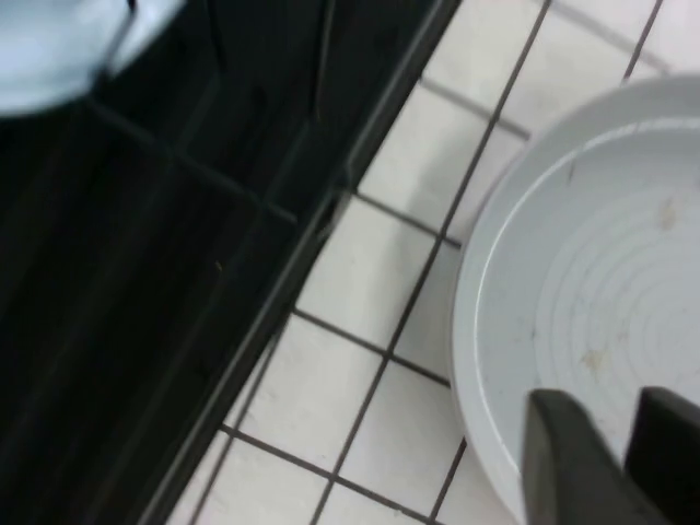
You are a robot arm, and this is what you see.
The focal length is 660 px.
How far are the surface at [407, 278] and the plate near [591, 275] from each other? Use centimetres.
Answer:
6.8 cm
Tell me the distance from the viewpoint to the surface at [202, 55]. Use centimetres.
Answer:
23.4 cm
Does the gap between the lens and the surface at [115, 209] exceed 50 cm? Reply YES or NO.
Answer:
NO
Estimate the camera's range to the plate near [591, 275]. Use centimetres.
Answer:
24.7 cm
Give me the direct distance from the surface at [271, 133] to the surface at [260, 153]. Use centimetres.
Answer:
0.8 cm
The surface at [103, 496] is less than 50 cm from camera, true? Reply YES or NO.
Answer:
YES
How far would I have to move to get from the surface at [115, 209] to the surface at [103, 496] in a straight line? Use centimetres.
Answer:
9.5 cm
The surface at [271, 133] is how far from the camera? Use centimetres.
Answer:
23.3 cm
